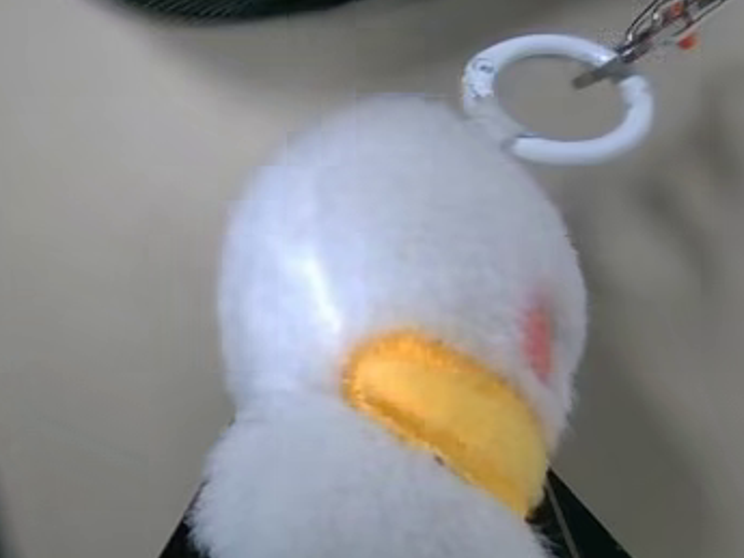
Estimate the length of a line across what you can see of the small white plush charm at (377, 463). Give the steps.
Physical size: about 2.6 cm
Opposite edges: (219, 445), (542, 483)
Apparent size = sqrt((542 - 219)^2 + (483 - 445)^2) = 325 px
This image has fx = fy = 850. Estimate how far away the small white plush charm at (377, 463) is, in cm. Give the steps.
Distance = focal length * physical size / apparent size = 850 * 2.6 / 325 = 6.8 cm
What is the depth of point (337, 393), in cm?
6.7
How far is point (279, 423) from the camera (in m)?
0.067
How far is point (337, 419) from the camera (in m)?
0.066
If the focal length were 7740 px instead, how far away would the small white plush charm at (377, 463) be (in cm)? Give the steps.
Distance = focal length * physical size / apparent size = 7740 * 2.6 / 325 = 61.9 cm
